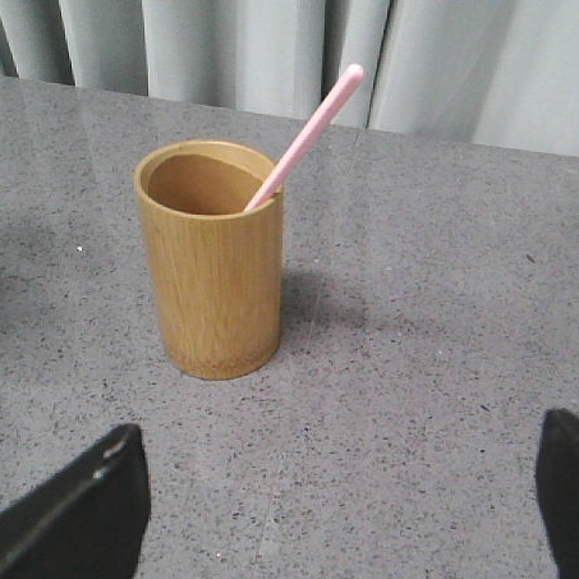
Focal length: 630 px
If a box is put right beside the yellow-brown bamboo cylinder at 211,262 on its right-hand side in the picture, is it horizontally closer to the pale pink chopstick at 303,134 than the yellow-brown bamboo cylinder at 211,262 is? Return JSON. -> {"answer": "yes"}
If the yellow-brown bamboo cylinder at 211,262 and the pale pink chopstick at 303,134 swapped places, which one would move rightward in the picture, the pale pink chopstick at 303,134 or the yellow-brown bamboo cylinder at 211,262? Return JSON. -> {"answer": "the yellow-brown bamboo cylinder"}
